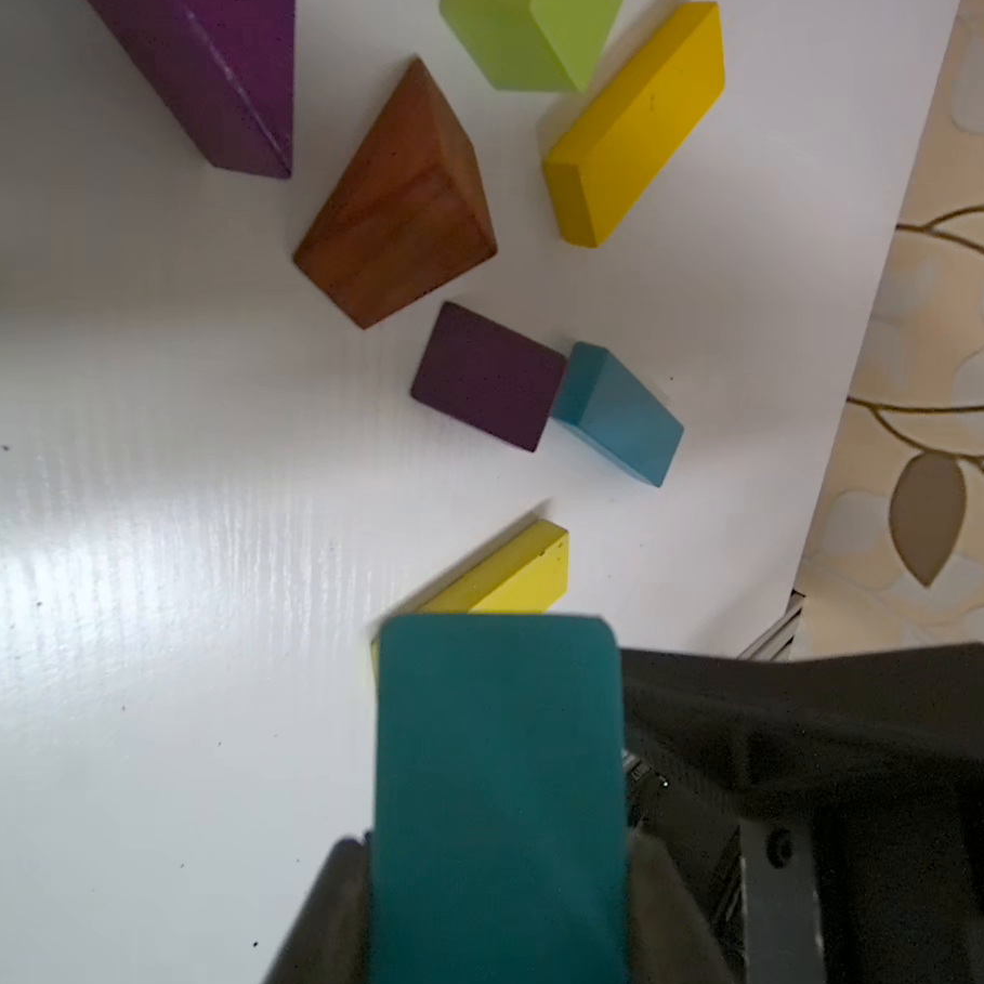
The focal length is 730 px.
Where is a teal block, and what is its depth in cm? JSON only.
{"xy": [497, 837], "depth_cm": 7.9}
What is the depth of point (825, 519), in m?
0.685
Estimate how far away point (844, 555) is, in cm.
67.7
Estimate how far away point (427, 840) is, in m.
0.079
